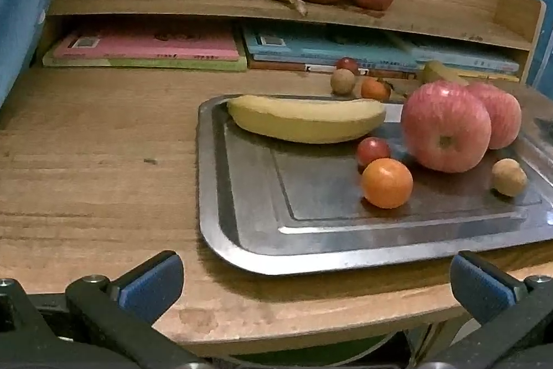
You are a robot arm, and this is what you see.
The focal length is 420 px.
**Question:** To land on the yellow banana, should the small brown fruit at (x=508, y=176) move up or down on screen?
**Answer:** up

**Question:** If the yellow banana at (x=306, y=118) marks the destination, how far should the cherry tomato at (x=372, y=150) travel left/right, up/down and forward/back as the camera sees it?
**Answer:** left 46 millimetres, up 23 millimetres, forward 11 millimetres

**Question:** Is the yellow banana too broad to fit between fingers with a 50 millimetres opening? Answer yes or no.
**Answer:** no

